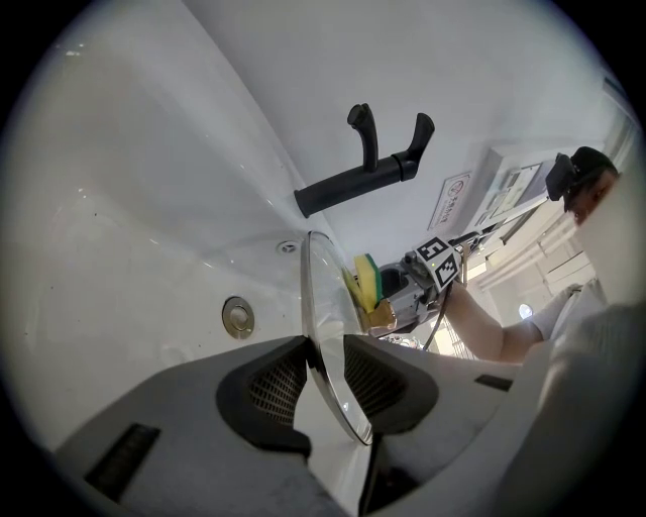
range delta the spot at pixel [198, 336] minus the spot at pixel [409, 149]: -5 centimeters
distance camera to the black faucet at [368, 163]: 18 centimeters
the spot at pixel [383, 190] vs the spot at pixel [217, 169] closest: The spot at pixel [217, 169]
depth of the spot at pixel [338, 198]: 21 centimeters
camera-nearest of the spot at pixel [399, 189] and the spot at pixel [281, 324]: The spot at pixel [281, 324]
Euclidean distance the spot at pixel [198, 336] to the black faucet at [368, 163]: 29 centimeters
